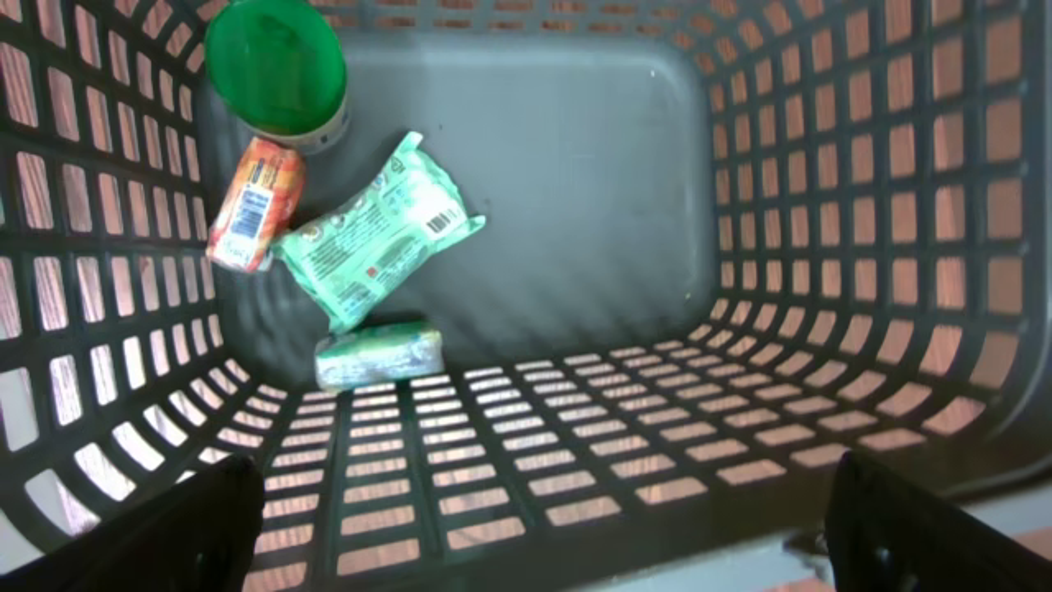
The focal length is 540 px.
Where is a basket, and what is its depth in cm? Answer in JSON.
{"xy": [735, 303], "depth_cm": 40.0}
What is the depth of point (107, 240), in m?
0.219
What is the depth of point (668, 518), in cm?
18.5
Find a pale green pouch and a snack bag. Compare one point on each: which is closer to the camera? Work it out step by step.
Pale green pouch: pixel (355, 252), depth ≈ 33.8 cm
Snack bag: pixel (260, 199), depth ≈ 29.7 cm
Comparison: 29.7 < 33.8
Closer to the camera: snack bag
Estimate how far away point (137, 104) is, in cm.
25.2
